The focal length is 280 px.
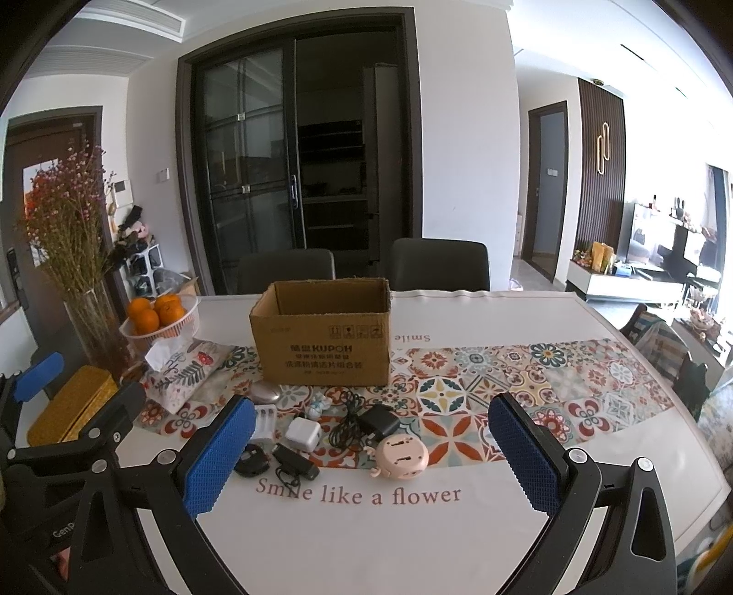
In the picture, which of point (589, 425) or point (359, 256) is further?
point (359, 256)

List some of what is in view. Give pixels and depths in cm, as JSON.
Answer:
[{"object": "open cardboard box", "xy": [323, 334], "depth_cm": 44.3}, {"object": "pink round clock", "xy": [403, 456], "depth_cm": 33.4}, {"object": "table", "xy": [504, 316], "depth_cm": 70.8}, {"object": "white plug cube", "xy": [303, 433], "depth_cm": 38.0}]

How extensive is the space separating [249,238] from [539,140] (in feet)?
12.224

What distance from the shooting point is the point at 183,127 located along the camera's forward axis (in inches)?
49.34

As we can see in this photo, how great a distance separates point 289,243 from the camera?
5.785ft

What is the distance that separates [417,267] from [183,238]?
5.455 ft

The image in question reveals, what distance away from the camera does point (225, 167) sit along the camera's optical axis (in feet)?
4.951

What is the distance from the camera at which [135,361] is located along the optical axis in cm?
54.4

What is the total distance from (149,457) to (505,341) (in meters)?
0.771

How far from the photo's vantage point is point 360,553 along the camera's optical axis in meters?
0.243

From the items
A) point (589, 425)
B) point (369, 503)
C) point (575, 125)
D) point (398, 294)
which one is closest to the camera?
point (369, 503)

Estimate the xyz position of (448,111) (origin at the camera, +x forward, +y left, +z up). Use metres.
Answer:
(1.227, -0.433, 1.133)

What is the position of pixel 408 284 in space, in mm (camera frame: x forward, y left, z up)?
(1026, -140, 111)

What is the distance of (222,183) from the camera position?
1.564m

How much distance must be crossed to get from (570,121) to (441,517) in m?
3.338

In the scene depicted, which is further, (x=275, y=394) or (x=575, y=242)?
(x=575, y=242)

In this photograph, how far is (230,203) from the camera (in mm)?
1635

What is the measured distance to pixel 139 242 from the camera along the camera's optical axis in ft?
4.783
